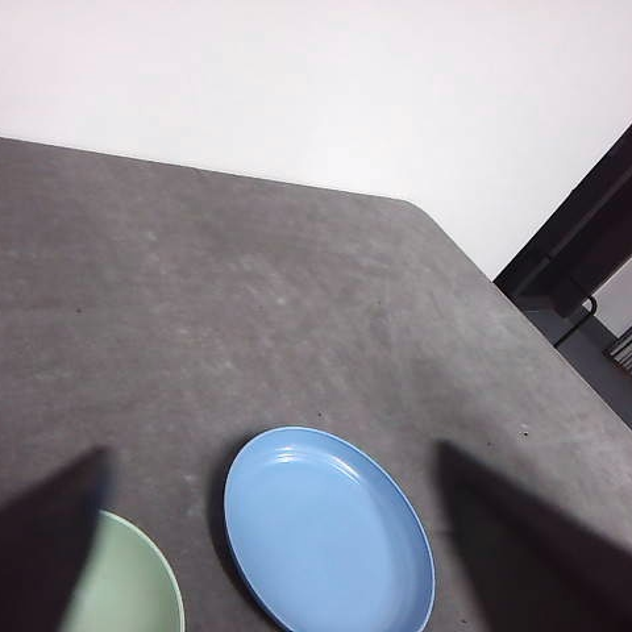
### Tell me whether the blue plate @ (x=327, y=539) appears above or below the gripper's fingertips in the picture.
In the picture, the blue plate @ (x=327, y=539) is below the gripper's fingertips.

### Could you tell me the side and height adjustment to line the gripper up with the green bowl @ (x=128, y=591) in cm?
9.4 cm left and 22.7 cm down to line up with the green bowl.

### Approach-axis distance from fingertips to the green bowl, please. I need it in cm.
19.1 cm from the fingertips.

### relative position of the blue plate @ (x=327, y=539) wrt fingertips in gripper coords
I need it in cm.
Head 4.4 cm right, 29.0 cm down and 31.2 cm forward.

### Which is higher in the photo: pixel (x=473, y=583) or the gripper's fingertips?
In the photo, the gripper's fingertips appear higher than pixel (x=473, y=583).

